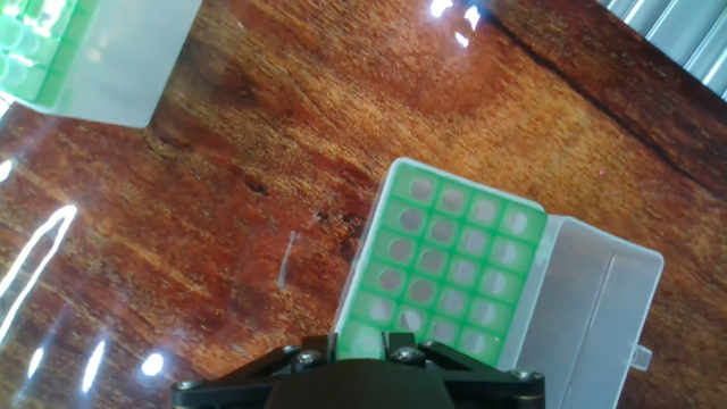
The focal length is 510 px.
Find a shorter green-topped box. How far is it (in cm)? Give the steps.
Position in the image: (445, 280)
Opposite edges: (359, 253), (532, 311)
Size in pixels = √((532 − 359)² + (311 − 253)²) = 182 px
Actual size ≈ 9.8 cm
Depth = focal length × actual size ÷ size in pixels = 510 × 9.8 ÷ 182 = 27.5 cm
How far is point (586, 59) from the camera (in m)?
0.40
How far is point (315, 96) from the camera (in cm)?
39.6
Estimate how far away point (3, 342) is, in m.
0.39
